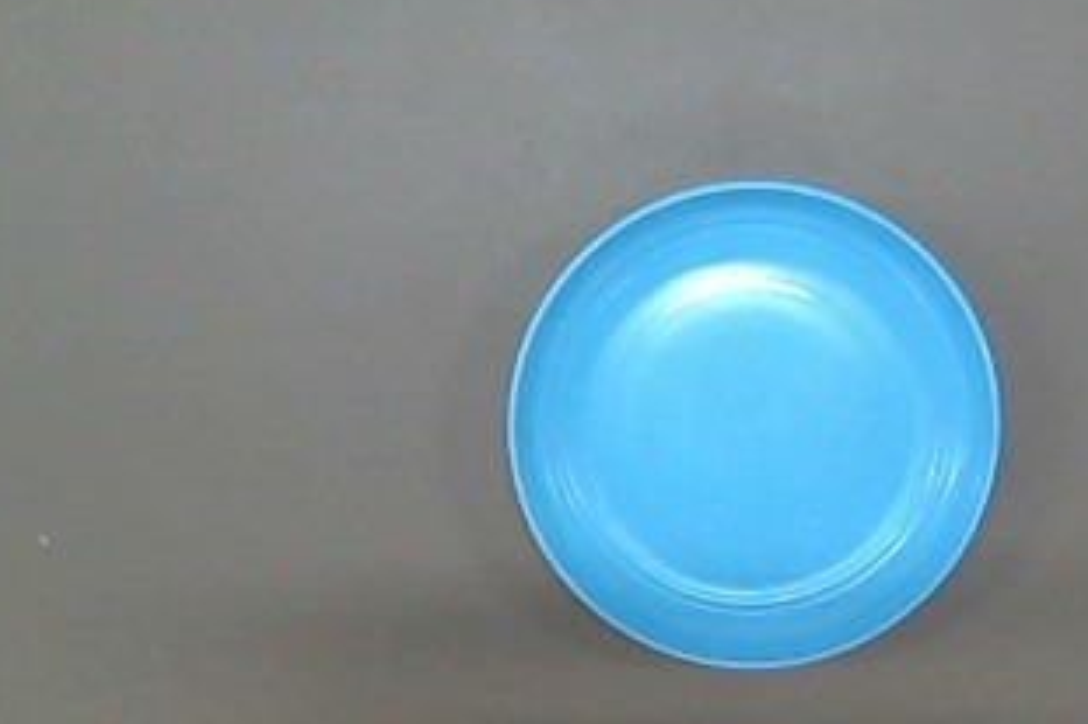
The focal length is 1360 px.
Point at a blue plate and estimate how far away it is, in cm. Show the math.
Position in the image: (753, 400)
Endpoints: (512, 424), (998, 424)
Apparent size = 998 - 512 = 486 px
Actual size ≈ 19.6 cm
Distance from the camera = focal length × actual size / apparent size = 1360 × 19.6 / 486 = 54.8 cm
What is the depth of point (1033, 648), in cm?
57.6
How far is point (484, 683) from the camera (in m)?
0.581
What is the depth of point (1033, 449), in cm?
56.9
